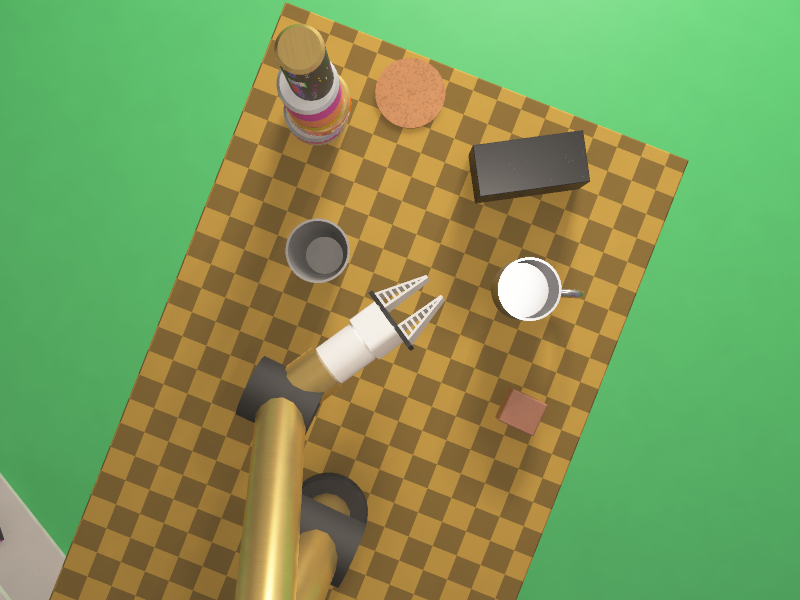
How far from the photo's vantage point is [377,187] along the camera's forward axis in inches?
50.89

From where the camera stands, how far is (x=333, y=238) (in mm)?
1283

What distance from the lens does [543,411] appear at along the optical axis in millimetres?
1246

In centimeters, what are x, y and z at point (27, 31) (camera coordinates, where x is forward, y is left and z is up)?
(197.2, 77.4, 55.8)

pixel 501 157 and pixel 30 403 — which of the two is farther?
pixel 30 403

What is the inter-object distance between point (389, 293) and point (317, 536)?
0.31 metres

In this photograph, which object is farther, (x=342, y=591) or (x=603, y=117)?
(x=603, y=117)

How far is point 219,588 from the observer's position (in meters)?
1.29

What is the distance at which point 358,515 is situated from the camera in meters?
1.25

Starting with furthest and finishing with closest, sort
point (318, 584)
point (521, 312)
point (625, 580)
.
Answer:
point (625, 580) → point (521, 312) → point (318, 584)

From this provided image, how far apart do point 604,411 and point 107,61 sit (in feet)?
4.14

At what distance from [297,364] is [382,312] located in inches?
4.87

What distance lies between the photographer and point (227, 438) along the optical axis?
1291 mm

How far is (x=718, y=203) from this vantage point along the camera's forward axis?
1.97 meters

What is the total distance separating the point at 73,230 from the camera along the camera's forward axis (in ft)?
6.46

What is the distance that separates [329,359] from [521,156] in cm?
35.5

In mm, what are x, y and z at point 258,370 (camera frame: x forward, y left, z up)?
(1157, 173, -86)
